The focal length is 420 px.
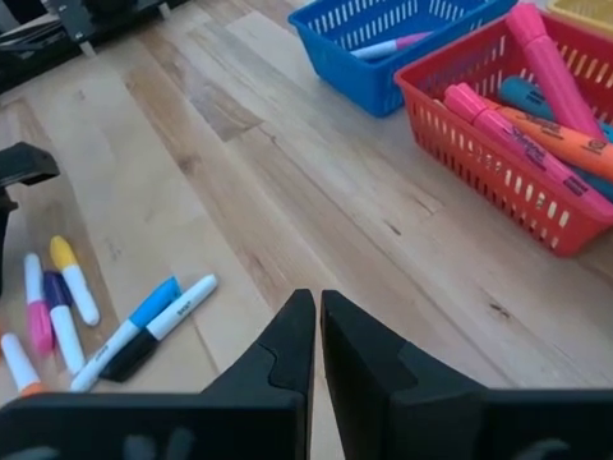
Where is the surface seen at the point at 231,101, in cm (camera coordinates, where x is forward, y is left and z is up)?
(38.1, 7.0, 11.9)

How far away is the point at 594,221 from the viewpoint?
0.198 meters

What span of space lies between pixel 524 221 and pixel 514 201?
1.5 cm

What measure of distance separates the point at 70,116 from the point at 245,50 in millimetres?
196

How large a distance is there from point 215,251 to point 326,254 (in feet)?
0.253

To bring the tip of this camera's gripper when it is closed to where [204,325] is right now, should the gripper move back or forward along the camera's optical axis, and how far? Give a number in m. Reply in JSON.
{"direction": "forward", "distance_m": 0.141}

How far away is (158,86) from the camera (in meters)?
0.420

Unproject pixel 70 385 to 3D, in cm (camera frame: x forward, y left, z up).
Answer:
(24.0, 14.3, -9.4)

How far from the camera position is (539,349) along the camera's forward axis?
21.5cm

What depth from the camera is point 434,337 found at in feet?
0.741

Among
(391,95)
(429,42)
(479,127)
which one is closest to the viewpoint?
(479,127)

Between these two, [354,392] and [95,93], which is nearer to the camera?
[354,392]

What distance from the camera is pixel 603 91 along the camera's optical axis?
10.66 inches

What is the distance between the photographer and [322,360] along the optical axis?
221 millimetres

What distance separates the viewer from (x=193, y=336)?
24.7 cm

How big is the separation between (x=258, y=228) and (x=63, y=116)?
0.283 metres

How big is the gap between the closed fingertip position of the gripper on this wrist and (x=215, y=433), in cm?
7.5

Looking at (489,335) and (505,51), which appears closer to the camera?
(489,335)

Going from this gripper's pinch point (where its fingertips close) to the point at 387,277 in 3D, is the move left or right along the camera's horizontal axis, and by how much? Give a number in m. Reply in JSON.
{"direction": "right", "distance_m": 0.045}

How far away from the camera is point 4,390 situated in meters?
0.243

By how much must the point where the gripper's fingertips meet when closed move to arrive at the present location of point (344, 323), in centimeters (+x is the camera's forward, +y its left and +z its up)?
(-2.5, -0.5, 0.0)

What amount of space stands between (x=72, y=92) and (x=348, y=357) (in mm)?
489

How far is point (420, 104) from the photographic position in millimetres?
264

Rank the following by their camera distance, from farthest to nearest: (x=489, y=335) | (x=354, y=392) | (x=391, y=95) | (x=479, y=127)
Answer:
(x=391, y=95), (x=479, y=127), (x=489, y=335), (x=354, y=392)

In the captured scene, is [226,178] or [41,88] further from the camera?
[41,88]

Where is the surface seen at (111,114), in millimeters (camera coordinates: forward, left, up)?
(404, 197, 117)

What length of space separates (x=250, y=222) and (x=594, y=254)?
0.207m
